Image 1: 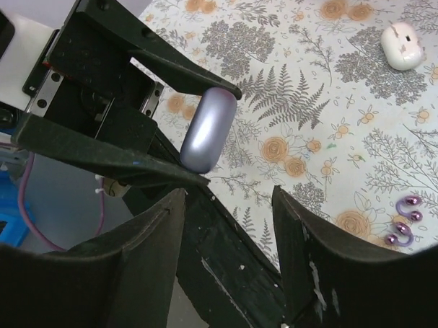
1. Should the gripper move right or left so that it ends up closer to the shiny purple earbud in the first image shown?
right
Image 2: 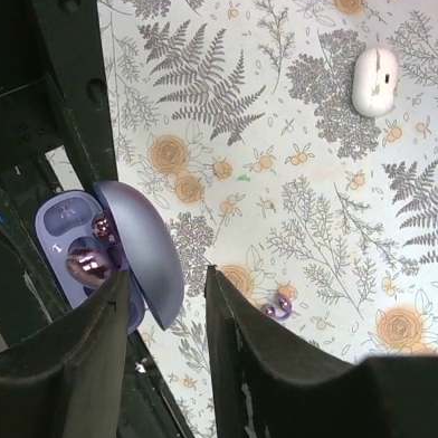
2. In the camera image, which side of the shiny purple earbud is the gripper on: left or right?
right
